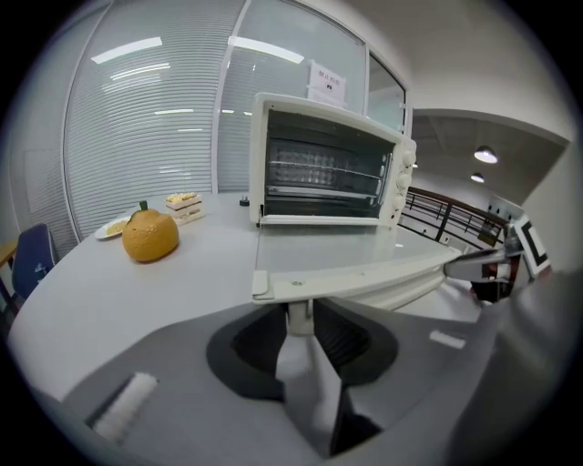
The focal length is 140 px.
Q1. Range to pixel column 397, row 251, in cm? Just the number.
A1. 25.0

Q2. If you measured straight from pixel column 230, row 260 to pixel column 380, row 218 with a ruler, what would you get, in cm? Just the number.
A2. 37.8

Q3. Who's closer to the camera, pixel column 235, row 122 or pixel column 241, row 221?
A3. pixel column 241, row 221

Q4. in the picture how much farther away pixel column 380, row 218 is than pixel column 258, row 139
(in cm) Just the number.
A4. 13.4

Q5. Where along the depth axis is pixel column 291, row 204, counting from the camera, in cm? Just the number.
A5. 33.1

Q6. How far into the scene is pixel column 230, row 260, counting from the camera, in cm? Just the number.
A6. 18.7

